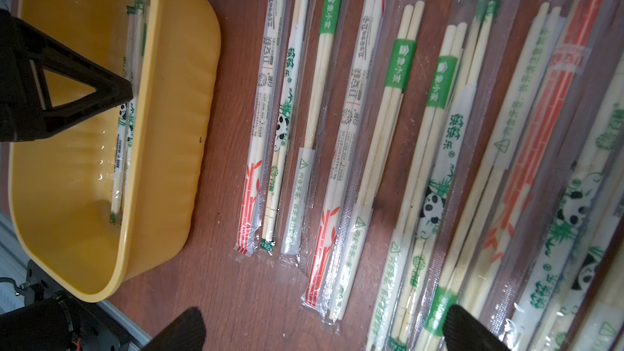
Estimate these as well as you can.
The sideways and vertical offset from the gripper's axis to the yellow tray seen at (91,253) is 21.9 centimetres to the left and 6.5 centimetres down.
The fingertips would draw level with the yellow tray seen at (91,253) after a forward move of 10.9 centimetres.
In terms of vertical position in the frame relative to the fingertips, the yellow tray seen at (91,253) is further up.
